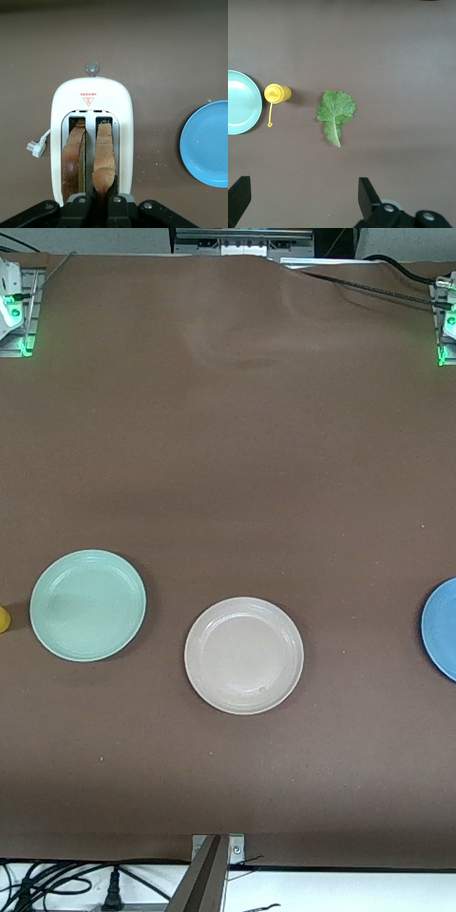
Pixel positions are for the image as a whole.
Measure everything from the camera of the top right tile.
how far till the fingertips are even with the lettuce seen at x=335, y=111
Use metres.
0.407 m

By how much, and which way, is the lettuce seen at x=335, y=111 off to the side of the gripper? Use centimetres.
right by 6.7 cm

